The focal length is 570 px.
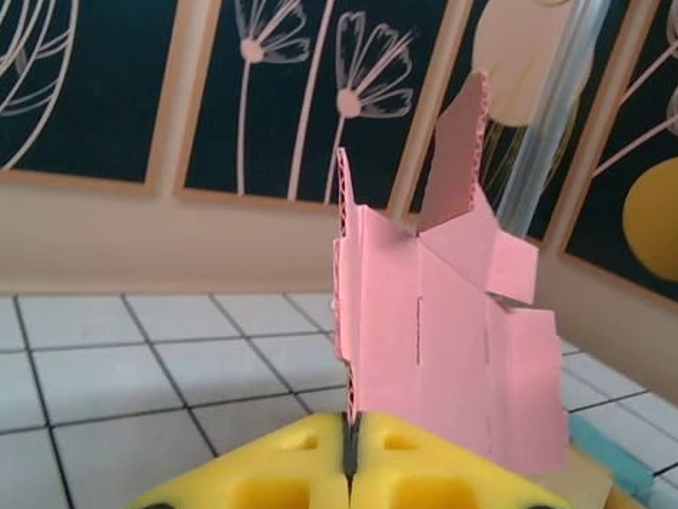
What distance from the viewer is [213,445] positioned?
1.367 feet

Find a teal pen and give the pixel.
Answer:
(624, 469)

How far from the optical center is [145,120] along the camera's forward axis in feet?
1.906

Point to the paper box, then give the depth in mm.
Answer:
[445, 333], 187 mm

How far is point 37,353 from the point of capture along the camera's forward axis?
46.1cm

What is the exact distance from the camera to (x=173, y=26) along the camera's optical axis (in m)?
0.560

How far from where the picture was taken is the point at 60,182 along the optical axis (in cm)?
55.7

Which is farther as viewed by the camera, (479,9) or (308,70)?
(479,9)

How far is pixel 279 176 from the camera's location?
696mm

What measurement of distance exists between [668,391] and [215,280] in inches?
24.54

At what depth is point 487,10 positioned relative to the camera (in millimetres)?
780

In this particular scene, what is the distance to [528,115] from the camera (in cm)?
91.6

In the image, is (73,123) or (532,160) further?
(532,160)

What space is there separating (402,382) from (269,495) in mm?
83

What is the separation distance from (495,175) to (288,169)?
395 millimetres

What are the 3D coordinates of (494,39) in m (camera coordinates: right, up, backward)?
(0.226, 0.313, -0.809)

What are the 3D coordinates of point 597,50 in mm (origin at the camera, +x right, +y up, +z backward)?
(409, 323, -877)

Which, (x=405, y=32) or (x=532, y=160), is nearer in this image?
(x=405, y=32)

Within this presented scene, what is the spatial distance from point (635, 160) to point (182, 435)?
2.423 feet
